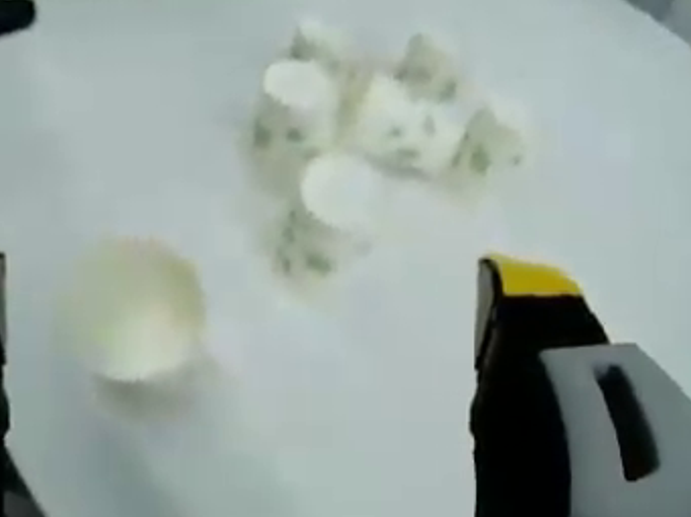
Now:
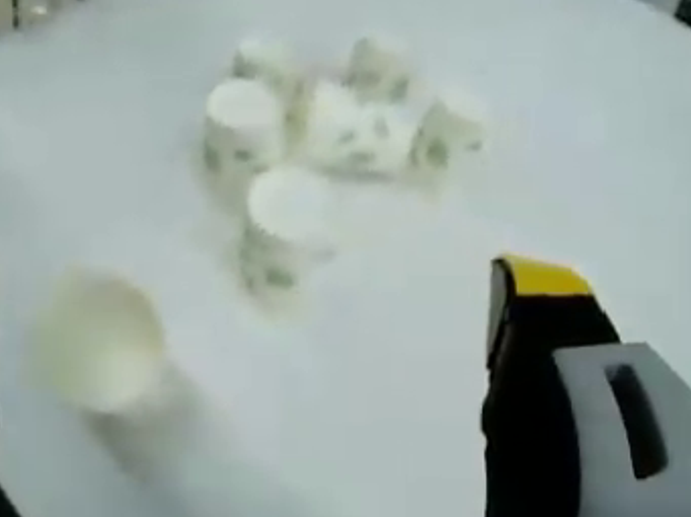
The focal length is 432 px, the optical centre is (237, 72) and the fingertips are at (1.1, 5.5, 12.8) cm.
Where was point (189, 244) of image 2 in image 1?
[228, 218]
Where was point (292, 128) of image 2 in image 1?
[344, 115]
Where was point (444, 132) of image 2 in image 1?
[488, 139]
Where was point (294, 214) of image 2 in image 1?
[343, 202]
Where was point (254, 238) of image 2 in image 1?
[299, 220]
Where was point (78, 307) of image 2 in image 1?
[108, 270]
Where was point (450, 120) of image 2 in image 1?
[495, 128]
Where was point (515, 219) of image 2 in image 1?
[546, 235]
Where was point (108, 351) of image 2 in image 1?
[136, 320]
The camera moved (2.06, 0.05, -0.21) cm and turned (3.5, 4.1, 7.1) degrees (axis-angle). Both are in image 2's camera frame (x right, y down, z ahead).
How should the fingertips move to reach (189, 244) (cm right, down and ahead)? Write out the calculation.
In image 1: (228, 218)
Lens distortion: too large to triangulate
Depth ≈ 28.8 cm
Right of the camera ≈ -3.4 cm
Down from the camera ≈ 12.2 cm
From the fingertips = (right, down, depth) - fingertips = (-3.4, 12.2, 28.8) - (1.1, 5.5, 12.8) = (-4.5, 6.7, 16.0) cm
Between the fingers? no
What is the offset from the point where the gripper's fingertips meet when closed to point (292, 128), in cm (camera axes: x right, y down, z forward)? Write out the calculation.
In image 1: (344, 115)
Lens distortion: too large to triangulate
Depth ≈ 30.6 cm
Right of the camera = (x - centre x) * depth / focal length = (292 - 237) * 30.6 / 432 = 3.9 cm
Down from the camera = (y - centre y) * depth / focal length = (128 - 72) * 30.6 / 432 = 4.0 cm
From the fingertips = (right, down, depth) - fingertips = (3.9, 4.0, 30.6) - (1.1, 5.5, 12.8) = (2.8, -1.5, 17.8) cm
Between the fingers? no
